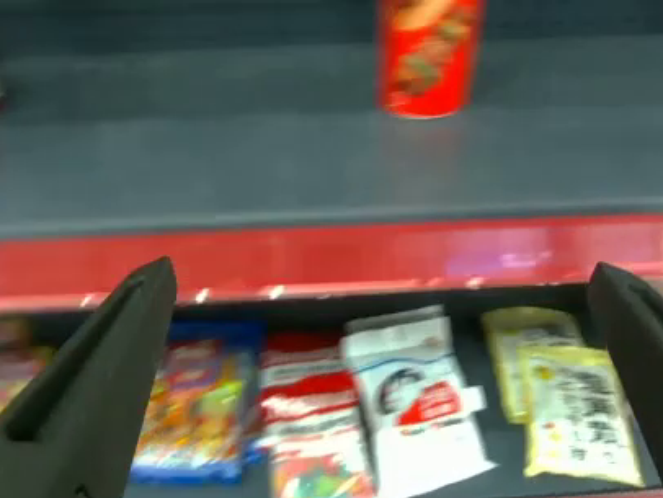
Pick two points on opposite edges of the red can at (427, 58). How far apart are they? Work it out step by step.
Physical size ≈ 6.6 cm
Edge pixels: (382, 58), (472, 58)
Size in pixels = 472 − 382 = 90 px
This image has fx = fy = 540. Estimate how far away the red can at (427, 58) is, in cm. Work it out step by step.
Distance = focal length × physical size / size in pixels = 540 × 6.6 / 90 = 39.6 cm
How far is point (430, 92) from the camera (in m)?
0.397
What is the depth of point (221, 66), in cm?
49.5
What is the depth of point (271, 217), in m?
0.314
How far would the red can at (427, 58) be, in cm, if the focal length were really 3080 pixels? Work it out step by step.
Distance = focal length × physical size / size in pixels = 3080 × 6.6 / 90 = 225.9 cm
